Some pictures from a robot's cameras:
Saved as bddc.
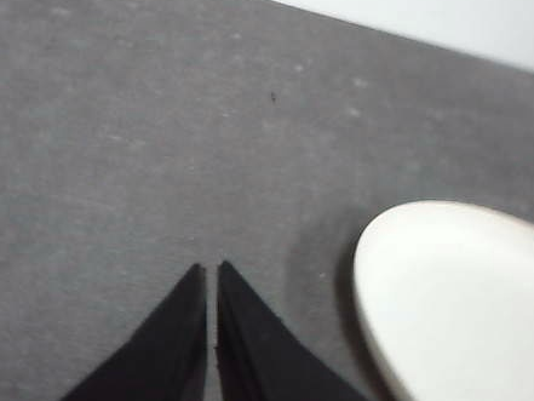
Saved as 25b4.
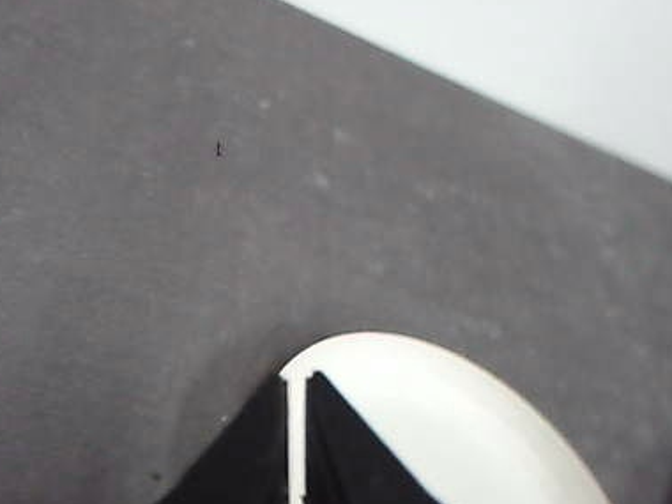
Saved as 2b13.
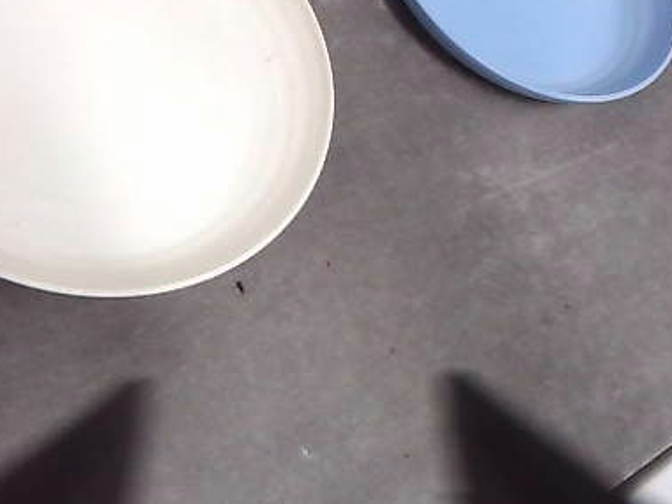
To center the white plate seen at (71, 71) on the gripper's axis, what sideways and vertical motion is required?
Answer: Shift it 9.8 centimeters to the left and 0.4 centimeters up.
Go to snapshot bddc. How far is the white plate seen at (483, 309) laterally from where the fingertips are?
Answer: 15.4 centimeters to the right, approximately.
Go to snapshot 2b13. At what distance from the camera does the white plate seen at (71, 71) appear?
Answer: Maybe 34.3 centimeters.
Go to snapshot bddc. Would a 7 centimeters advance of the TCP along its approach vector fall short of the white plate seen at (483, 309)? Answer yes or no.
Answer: yes
